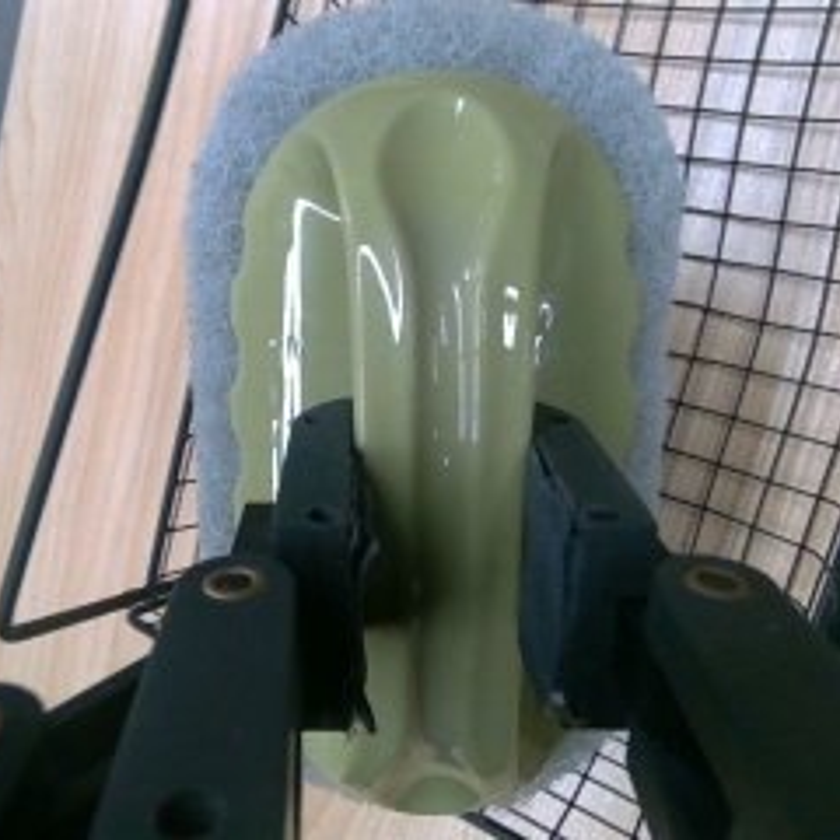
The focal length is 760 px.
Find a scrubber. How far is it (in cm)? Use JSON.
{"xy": [439, 197], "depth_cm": 8.8}
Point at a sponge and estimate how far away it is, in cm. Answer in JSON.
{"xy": [383, 43], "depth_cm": 10.5}
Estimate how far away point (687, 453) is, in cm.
20.6
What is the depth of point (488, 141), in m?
0.087
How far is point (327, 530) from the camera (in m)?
0.076
